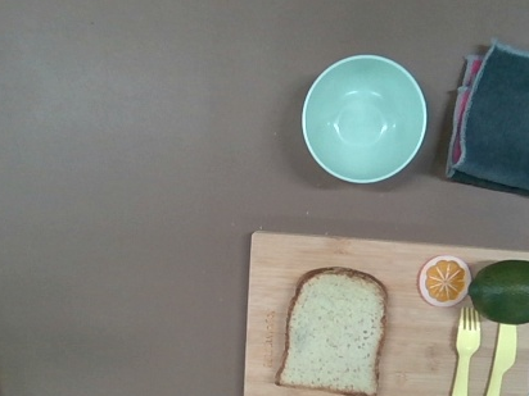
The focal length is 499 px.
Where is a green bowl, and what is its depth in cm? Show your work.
Pixel: (363, 120)
Edge pixels: (364, 55), (364, 182)
Apparent size = 182 - 55 = 127 px
Physical size ≈ 12.0 cm
Distance from the camera = focal length · physical size / apparent size = 499 · 12.0 / 127 = 47.1 cm
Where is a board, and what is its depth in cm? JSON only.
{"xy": [268, 393], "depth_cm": 57.9}
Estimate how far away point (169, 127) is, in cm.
53.9
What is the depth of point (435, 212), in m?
0.543
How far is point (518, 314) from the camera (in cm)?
48.8
